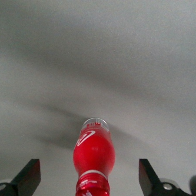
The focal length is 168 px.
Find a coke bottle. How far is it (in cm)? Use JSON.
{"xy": [92, 167], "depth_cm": 15.0}
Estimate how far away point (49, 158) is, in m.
0.308
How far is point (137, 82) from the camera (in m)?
0.295
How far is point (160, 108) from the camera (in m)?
0.302
